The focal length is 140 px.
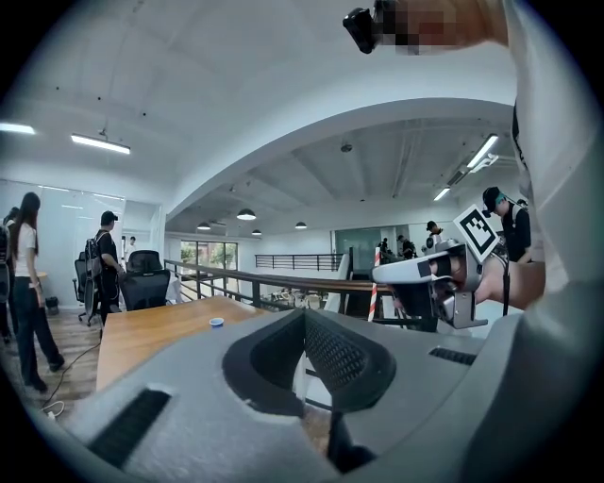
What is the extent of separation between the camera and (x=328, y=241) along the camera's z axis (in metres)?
6.711

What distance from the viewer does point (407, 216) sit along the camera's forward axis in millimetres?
5223

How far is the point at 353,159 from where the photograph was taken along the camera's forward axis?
3418mm

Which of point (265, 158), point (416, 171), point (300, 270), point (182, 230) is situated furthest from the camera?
point (300, 270)

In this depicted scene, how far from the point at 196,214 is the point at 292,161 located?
4.683 m

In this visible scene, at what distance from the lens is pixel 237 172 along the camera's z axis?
1.504m

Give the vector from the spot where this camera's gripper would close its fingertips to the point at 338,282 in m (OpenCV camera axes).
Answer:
(0.222, 0.212, 0.768)

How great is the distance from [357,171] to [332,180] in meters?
0.917

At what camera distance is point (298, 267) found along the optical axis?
7.307 meters

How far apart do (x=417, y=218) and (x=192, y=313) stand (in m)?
7.192

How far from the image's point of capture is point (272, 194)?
212.39 inches

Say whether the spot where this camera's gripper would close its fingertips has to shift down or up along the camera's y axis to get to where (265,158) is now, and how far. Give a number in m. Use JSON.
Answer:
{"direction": "up", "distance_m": 0.894}

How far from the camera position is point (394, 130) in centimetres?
217.0

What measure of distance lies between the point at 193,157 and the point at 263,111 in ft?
6.530

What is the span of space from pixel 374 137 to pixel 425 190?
381.0cm

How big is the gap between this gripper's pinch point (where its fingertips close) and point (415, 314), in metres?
0.199

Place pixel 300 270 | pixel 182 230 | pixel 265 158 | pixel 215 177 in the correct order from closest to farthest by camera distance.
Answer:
pixel 265 158
pixel 215 177
pixel 182 230
pixel 300 270

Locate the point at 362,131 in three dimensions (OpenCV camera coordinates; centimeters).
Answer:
(124.7, -227.0, 238.7)

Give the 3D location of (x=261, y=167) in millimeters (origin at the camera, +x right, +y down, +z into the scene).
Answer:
(-1142, -2083, 3675)

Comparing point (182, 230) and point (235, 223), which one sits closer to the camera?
point (182, 230)

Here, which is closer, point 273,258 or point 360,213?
point 360,213

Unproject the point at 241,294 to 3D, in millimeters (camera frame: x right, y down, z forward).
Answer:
(-596, 524, 1277)

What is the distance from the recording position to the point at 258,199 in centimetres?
566.0

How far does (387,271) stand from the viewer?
16.9 centimetres

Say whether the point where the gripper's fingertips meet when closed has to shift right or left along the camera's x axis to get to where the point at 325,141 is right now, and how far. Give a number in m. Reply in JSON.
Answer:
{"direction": "right", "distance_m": 0.497}

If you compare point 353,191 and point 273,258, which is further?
point 273,258

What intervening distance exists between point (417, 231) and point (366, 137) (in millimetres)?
4605
